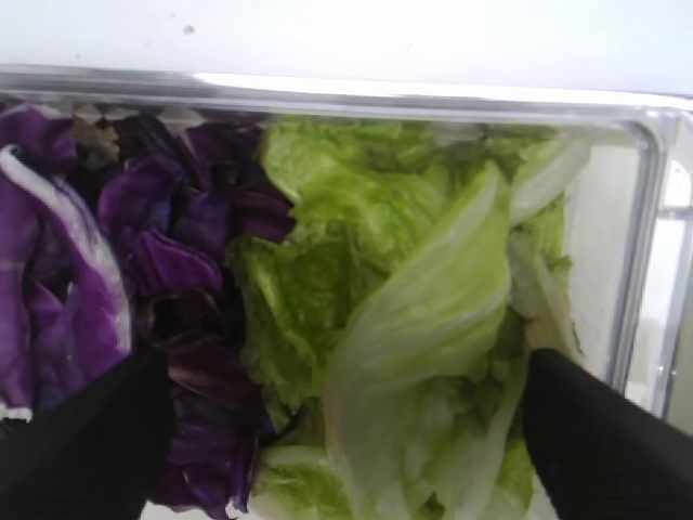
Along the camera's viewing axis, the lettuce at [412, 326] is 109 mm out.
From the lens, point [335, 425] is about 125 mm away.
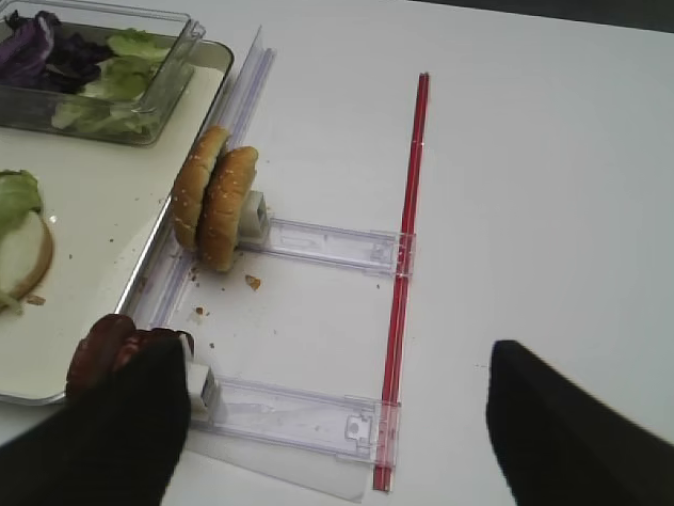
Along the camera's viewing axis, the meat patties at [102, 353] is 276 mm out.
From the lens, point [105, 178] is about 436 mm away.
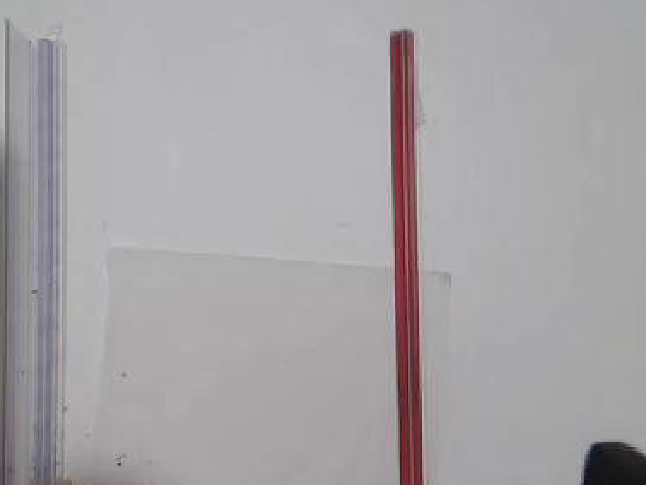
Along the camera's viewing axis, point [2, 210] is 383 mm out.
From the lens, point [311, 417] is about 367 mm away.
